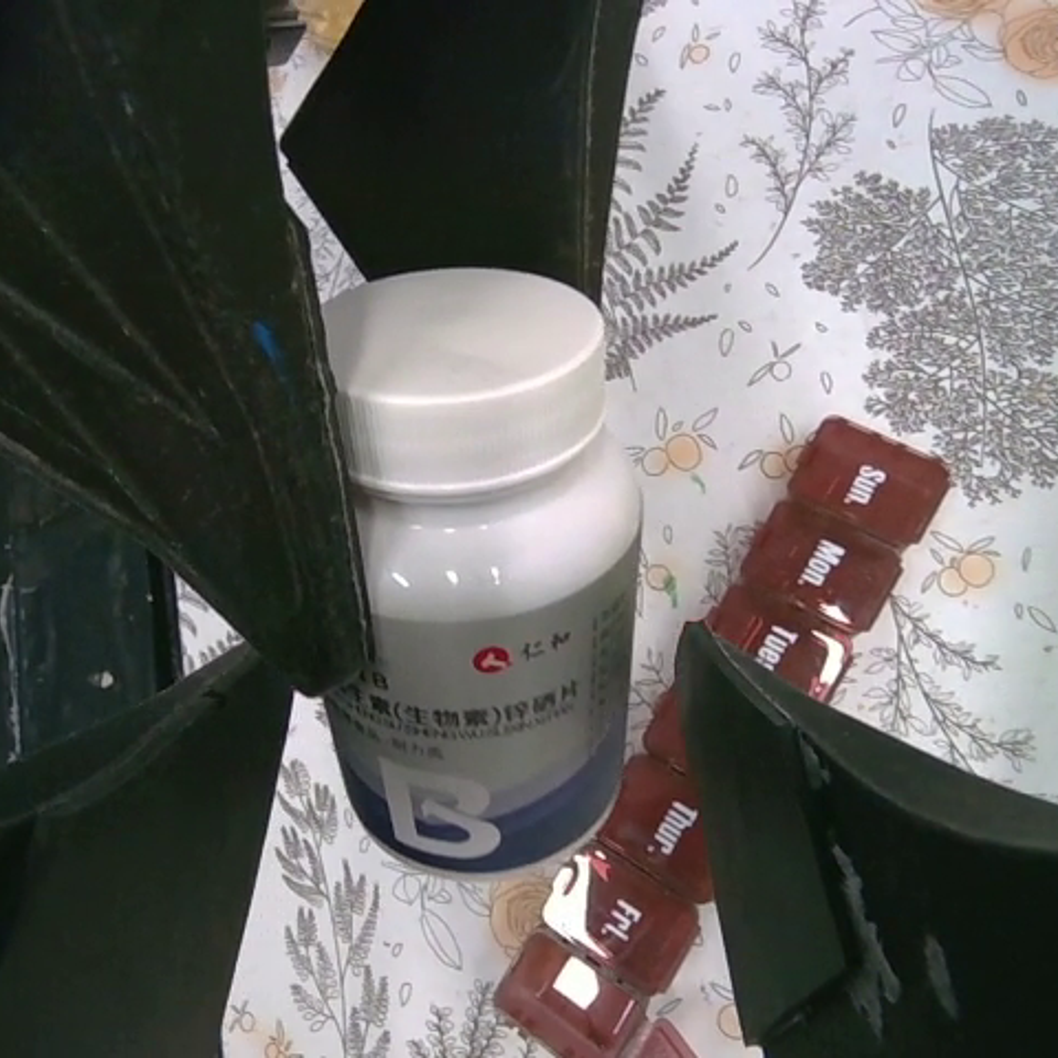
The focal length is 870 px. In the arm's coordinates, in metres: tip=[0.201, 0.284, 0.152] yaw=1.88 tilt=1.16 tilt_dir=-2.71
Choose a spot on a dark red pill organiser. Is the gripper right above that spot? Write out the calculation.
Dark red pill organiser: pixel (823, 567)
Where the gripper would land: (484, 649)
Offset right in the picture ≈ 0.067 m
Offset up in the picture ≈ 0.036 m
Picture right, in the arm's axes = (cos(yaw), sin(yaw)) = (cos(1.88), sin(1.88)) = (-0.304, 0.953)
Picture up, in the arm's axes = (-sin(yaw), cos(yaw)) = (-0.953, -0.304)
Move = offset right × picture right + offset up × picture up = 0.067 × (-0.304, 0.953) + 0.036 × (-0.953, -0.304) = (-0.055, 0.053) m
New position = tip + move = (0.201, 0.284) + (-0.055, 0.053) = (0.146, 0.337) m
Distance to move = √((-0.055)² + 0.053²) = 0.076 m
Lined up (within 0.02 m)? 0.076 ≥ 0.02, so no
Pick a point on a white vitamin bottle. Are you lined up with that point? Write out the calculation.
White vitamin bottle: pixel (479, 737)
Where the gripper would land: (484, 649)
Offset right in the picture ≈ 0.008 m
Offset up in the picture ≈ -0.016 m
Picture right, in the arm's axes = (cos(yaw), sin(yaw)) = (cos(1.88), sin(1.88)) = (-0.304, 0.953)
Picture up, in the arm's axes = (-sin(yaw), cos(yaw)) = (-0.953, -0.304)
Move = offset right × picture right + offset up × picture up = 0.008 × (-0.304, 0.953) + (-0.016) × (-0.953, -0.304) = (0.013, 0.012) m
New position = tip + move = (0.201, 0.284) + (0.013, 0.012) = (0.214, 0.296) m
Distance to move = √(0.013² + 0.012²) = 0.018 m
Lined up (within 0.02 m)? 0.018 < 0.02, so yes
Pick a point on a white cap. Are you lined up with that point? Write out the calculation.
White cap: pixel (470, 369)
Where the gripper would land: (484, 649)
Offset right in the picture ≈ 0.016 m
Offset up in the picture ≈ 0.022 m
Picture right, in the arm's axes = (cos(yaw), sin(yaw)) = (cos(1.88), sin(1.88)) = (-0.304, 0.953)
Picture up, in the arm's axes = (-sin(yaw), cos(yaw)) = (-0.953, -0.304)
Move = offset right × picture right + offset up × picture up = 0.016 × (-0.304, 0.953) + 0.022 × (-0.953, -0.304) = (-0.026, 0.009) m
New position = tip + move = (0.201, 0.284) + (-0.026, 0.009) = (0.175, 0.293) m
Distance to move = √((-0.026)² + 0.009²) = 0.028 m
Lined up (within 0.02 m)? 0.028 ≥ 0.02, so no
